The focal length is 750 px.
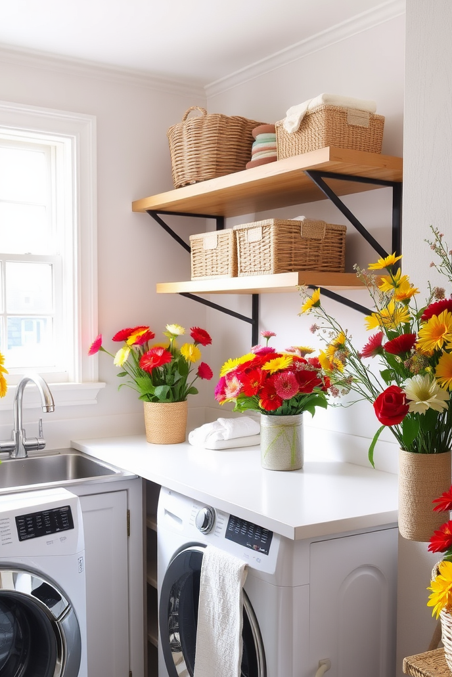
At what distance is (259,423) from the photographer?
9.54 ft

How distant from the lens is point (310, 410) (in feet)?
7.73

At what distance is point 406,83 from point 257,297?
4.71 ft

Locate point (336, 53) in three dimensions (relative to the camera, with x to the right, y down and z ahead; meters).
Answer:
(0.39, -0.99, 2.67)

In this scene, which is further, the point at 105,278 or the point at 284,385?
the point at 105,278

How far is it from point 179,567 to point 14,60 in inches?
78.8

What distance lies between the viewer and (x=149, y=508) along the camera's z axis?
8.96ft

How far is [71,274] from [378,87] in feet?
4.58

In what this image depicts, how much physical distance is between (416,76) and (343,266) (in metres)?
0.84

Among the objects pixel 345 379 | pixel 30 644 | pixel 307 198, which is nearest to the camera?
pixel 345 379

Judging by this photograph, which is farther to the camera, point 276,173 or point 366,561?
point 276,173

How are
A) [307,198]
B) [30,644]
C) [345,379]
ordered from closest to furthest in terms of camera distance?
[345,379] → [30,644] → [307,198]

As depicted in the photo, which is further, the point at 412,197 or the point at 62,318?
the point at 62,318

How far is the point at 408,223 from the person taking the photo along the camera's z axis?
69.0 inches

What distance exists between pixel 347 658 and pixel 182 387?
1.39 meters

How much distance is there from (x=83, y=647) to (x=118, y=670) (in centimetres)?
39

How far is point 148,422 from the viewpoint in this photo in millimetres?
2962

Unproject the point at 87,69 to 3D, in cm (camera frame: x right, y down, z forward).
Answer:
(-55, -107, 309)

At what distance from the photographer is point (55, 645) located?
2.14 m

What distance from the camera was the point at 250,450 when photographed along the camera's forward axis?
8.93ft

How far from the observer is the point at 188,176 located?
2865 millimetres

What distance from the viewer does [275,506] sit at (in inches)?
75.3

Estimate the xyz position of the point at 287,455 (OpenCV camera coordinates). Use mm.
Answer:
(198, 377, 2390)
